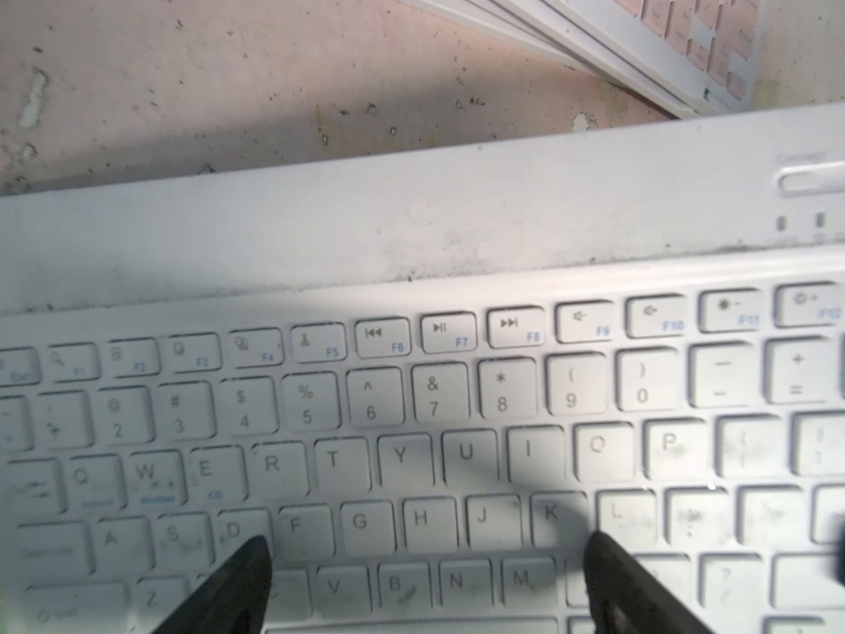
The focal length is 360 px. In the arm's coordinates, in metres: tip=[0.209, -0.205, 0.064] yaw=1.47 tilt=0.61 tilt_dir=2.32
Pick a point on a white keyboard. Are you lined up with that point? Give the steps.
White keyboard: pixel (707, 407)
Spot straight below the gripper: (430, 529)
Gap right in the image ~ 0.061 m
Gap up in the image ~ 0.030 m
Image right, in the arm's axes = (cos(yaw), sin(yaw)) = (cos(1.47), sin(1.47)) = (0.101, 0.995)
Image up, in the arm's axes = (-sin(yaw), cos(yaw)) = (-0.995, 0.101)
Move = gap right * image right + gap up * image up = 0.061 * (0.101, 0.995) + 0.030 * (-0.995, 0.101) = (-0.024, 0.064) m
Goal = tip + move = (0.209, -0.205) + (-0.024, 0.064) = (0.185, -0.141) m
Length of the move = sqrt((-0.024)**2 + 0.064**2) = 0.068 m
Lined up (within 0.02 m)? 0.068 >= 0.02, so no
